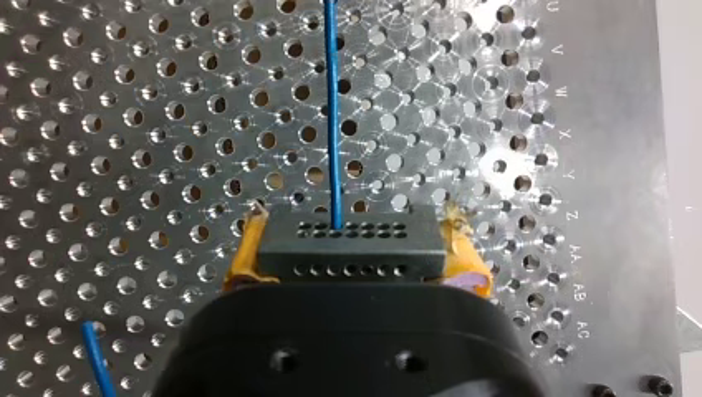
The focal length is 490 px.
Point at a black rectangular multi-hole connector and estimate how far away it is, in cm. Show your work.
Position in the image: (386, 245)
Endpoints: (262, 243), (442, 243)
Span in pixels = 442 − 262 = 180 px
True span ≈ 4.0 cm
Distance from the camera = focal length × true span / span in pixels = 490 × 4.0 / 180 = 10.9 cm
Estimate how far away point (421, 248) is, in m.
0.108
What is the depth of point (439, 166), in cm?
24.2
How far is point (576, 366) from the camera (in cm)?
25.7
